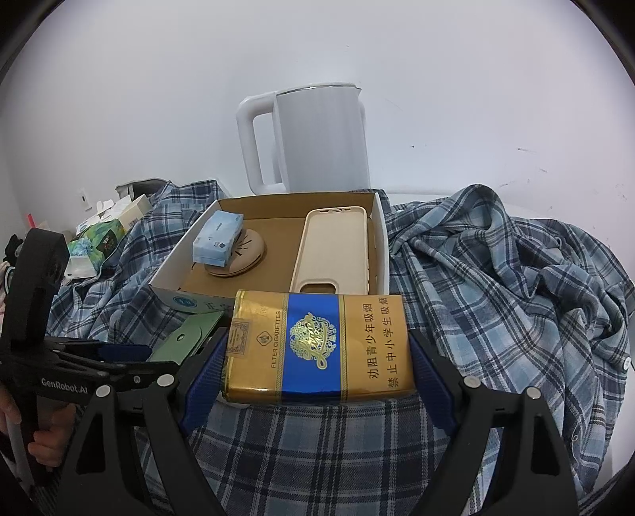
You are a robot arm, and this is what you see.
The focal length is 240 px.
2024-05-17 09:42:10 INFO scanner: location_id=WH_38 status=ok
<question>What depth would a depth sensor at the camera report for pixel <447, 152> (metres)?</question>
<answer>It's 0.379 metres away.</answer>
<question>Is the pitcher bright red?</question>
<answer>No, the pitcher is white.</answer>
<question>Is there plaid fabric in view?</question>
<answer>Yes, there is blue plaid fabric under the items.</answer>
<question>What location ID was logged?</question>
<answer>The logged location ID is WH_38.</answer>
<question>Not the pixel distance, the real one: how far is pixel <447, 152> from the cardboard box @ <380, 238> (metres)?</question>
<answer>Roughly 0.297 metres.</answer>
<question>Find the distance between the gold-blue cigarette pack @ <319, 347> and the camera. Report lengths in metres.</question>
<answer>0.102 metres or so.</answer>
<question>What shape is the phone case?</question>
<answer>Rectangular with rounded corners</answer>
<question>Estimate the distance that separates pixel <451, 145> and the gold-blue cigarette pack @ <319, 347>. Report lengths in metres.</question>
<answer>Best guess: 0.450 metres.</answer>
